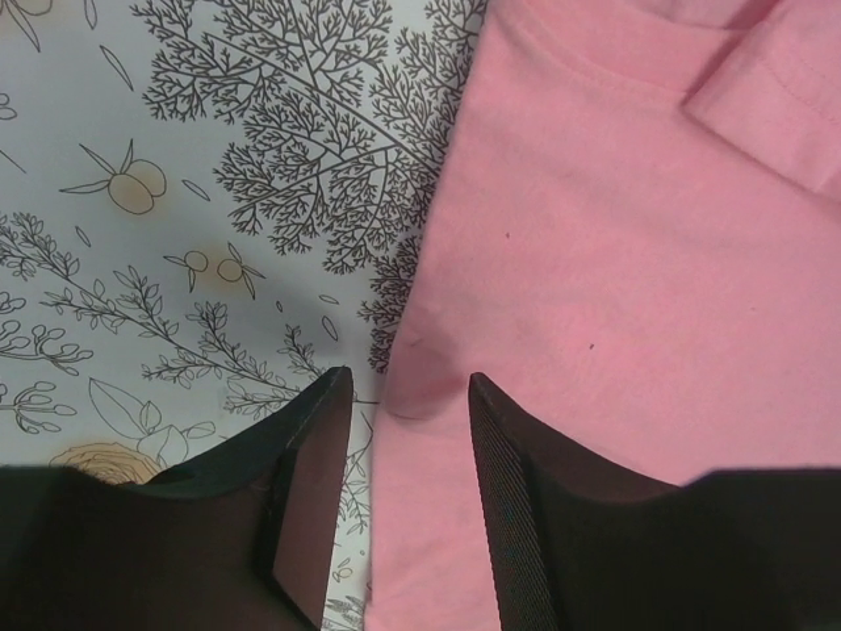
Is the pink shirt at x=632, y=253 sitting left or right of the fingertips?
I'd say right.
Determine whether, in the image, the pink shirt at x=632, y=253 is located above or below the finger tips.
In the image, the pink shirt at x=632, y=253 is above the finger tips.
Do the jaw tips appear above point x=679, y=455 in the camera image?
Yes.
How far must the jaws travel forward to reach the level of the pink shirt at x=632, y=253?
The pink shirt at x=632, y=253 is 3.4 cm ahead.
